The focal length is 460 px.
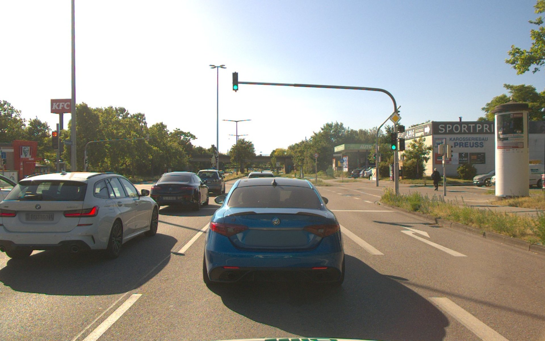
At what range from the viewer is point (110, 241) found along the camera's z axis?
25.1 ft

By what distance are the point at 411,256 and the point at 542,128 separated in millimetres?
53625

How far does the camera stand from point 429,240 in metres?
10.7

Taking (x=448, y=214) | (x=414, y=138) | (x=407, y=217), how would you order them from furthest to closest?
(x=414, y=138)
(x=407, y=217)
(x=448, y=214)

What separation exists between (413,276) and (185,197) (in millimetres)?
11199

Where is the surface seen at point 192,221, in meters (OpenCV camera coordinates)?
(-2.53, 1.55, 13.75)

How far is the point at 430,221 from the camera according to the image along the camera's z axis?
1498 centimetres

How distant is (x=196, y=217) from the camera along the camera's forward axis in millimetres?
15052

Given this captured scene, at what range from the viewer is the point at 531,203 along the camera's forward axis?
17092 millimetres

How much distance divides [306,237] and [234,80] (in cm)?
1749

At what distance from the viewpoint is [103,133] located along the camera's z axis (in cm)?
6904

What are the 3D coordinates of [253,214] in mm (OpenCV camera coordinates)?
(-272, 517, 5333)

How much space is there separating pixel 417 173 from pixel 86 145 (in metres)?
45.5

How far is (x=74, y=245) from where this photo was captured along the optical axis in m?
6.79

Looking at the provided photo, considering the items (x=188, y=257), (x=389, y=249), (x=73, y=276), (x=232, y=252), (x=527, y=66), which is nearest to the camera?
(x=232, y=252)

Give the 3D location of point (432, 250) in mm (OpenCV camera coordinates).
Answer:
(3157, 1605, 9309)

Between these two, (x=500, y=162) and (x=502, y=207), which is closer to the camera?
(x=502, y=207)

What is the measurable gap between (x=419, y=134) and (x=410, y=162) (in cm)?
605

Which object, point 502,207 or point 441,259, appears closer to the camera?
point 441,259

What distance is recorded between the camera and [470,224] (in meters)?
12.7

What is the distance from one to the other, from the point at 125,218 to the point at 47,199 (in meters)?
1.81

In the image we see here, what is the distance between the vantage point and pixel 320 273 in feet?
17.4

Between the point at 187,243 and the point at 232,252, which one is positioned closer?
the point at 232,252
